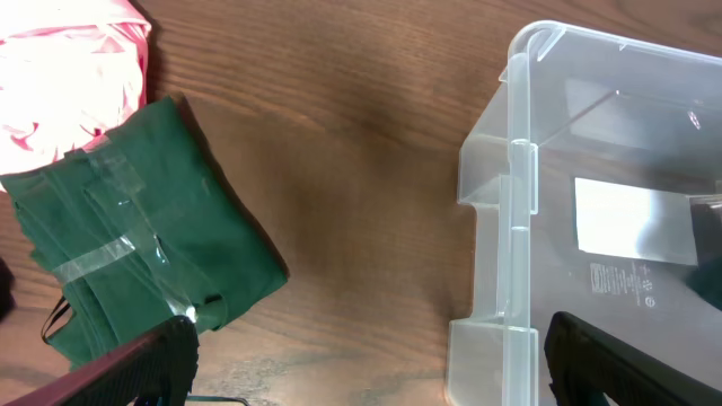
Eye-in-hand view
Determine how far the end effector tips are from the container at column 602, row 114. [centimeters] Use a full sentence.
The container at column 602, row 114 is located 30.5 centimeters from the end effector's fingertips.
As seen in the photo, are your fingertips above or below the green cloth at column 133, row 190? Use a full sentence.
In the photo, the fingertips are below the green cloth at column 133, row 190.
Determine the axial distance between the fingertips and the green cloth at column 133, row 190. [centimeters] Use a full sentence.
The approach depth from the fingertips to the green cloth at column 133, row 190 is about 15.9 centimeters.
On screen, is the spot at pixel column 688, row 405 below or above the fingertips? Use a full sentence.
In the image, the spot at pixel column 688, row 405 is below the fingertips.
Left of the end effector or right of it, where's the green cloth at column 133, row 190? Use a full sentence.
Relative to my fingers, the green cloth at column 133, row 190 is on my left.
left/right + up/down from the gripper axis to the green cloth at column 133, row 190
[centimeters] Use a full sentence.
To line the gripper up with the green cloth at column 133, row 190 in its own frame, it should move 15.9 centimeters left and 3.0 centimeters down.
